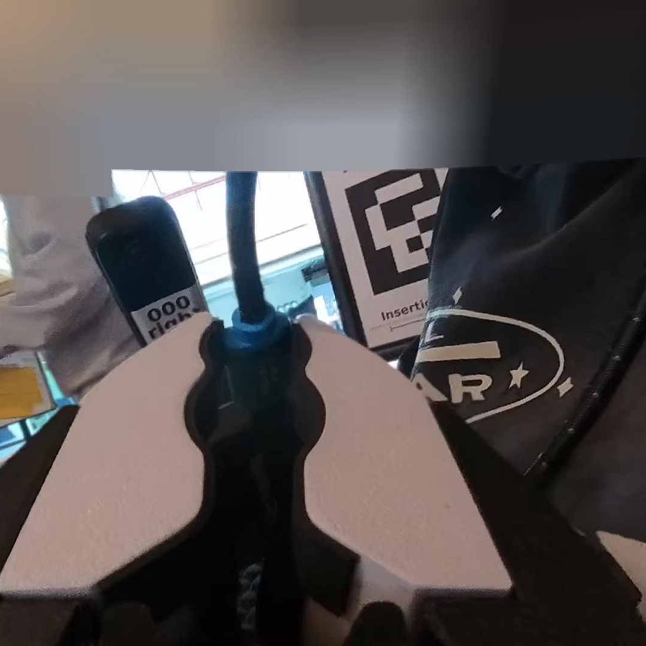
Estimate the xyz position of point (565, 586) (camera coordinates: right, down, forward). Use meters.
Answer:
(0.031, 0.034, 0.065)

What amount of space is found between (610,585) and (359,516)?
0.107 feet

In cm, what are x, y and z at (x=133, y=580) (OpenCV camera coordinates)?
(-2.5, 3.4, 5.9)

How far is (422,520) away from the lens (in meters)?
0.072

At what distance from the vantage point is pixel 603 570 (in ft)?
0.223

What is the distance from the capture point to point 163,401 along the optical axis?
0.090 metres

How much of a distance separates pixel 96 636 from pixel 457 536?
5.1 centimetres

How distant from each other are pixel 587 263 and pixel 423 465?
0.418 ft

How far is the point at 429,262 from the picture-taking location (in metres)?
0.631

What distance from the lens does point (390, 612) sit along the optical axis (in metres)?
0.059

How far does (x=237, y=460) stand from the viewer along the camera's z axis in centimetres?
13.6

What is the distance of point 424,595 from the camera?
6.2 centimetres

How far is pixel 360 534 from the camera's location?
2.70 inches

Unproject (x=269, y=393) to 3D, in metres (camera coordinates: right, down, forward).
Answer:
(-0.016, 0.020, 0.130)

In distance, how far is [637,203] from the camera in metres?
0.168
